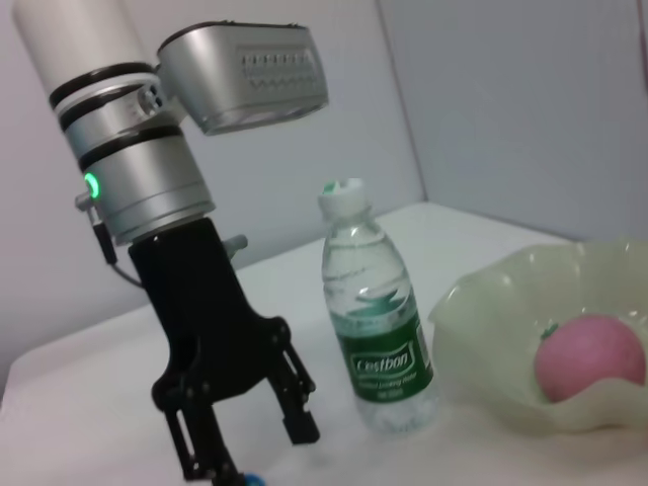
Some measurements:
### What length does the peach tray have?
Peach tray not found.

### How much does the bottle measure along its longest side?
Approx. 17.5 cm.

### Let me know the depth of the plate at column 507, row 325.
Approx. 48.0 cm.

